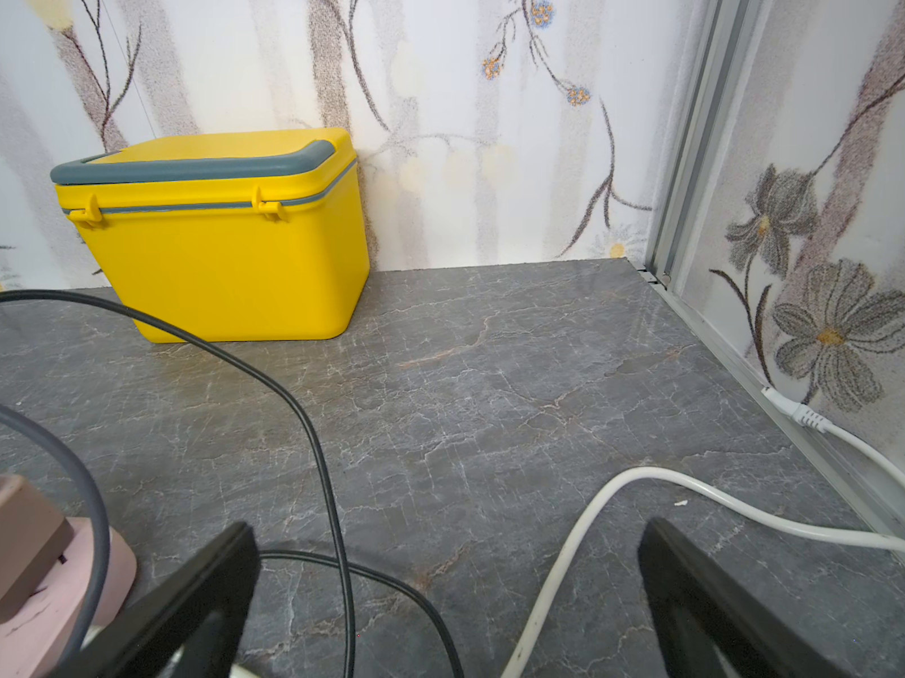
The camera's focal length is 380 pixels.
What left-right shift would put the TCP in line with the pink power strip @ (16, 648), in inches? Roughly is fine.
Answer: 7 inches left
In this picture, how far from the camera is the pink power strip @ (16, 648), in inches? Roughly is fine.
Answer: 6 inches
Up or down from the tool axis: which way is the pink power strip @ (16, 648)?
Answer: down
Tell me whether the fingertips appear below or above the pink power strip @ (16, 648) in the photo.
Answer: above
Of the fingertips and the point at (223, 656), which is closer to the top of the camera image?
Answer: the fingertips
